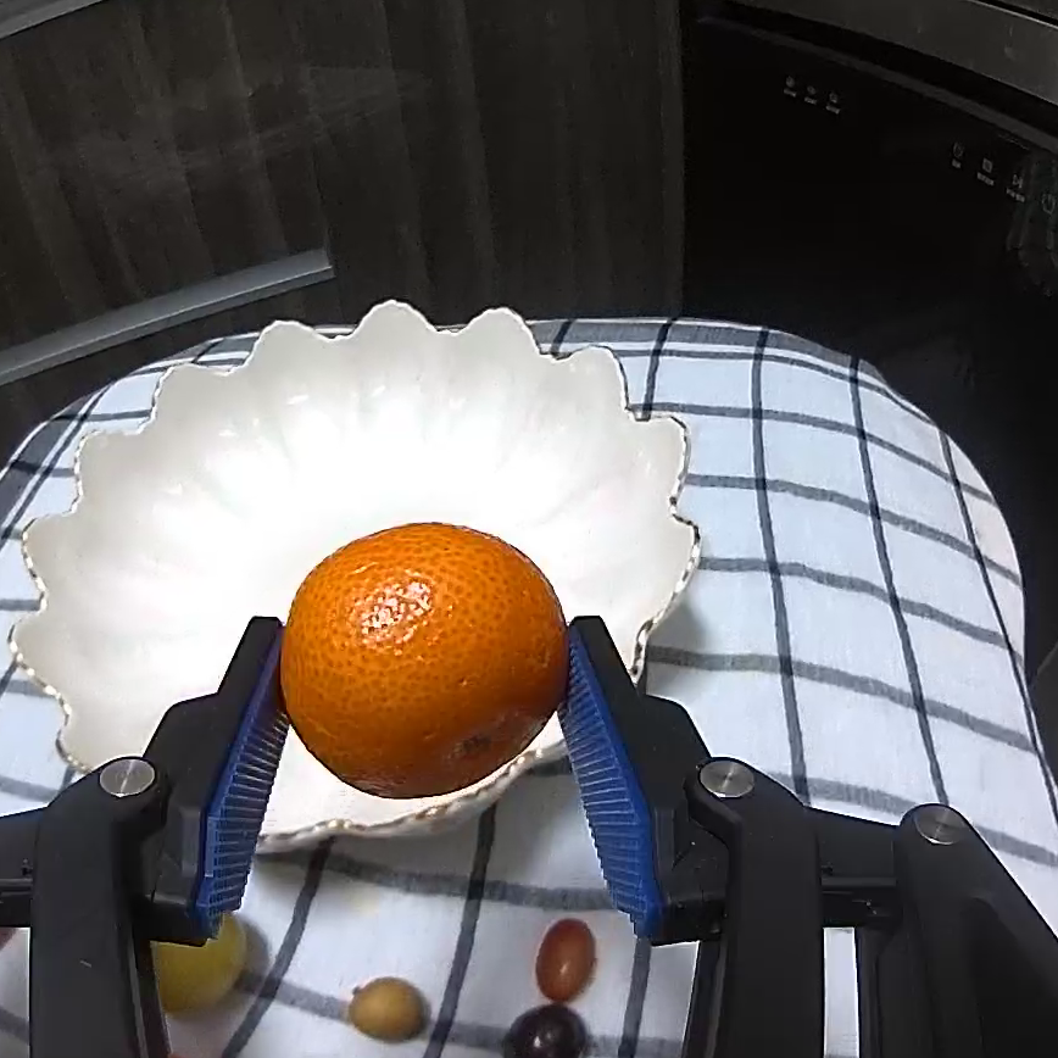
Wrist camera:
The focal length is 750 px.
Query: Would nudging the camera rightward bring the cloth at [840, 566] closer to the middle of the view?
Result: yes
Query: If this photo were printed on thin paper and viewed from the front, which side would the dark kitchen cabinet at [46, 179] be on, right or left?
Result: left
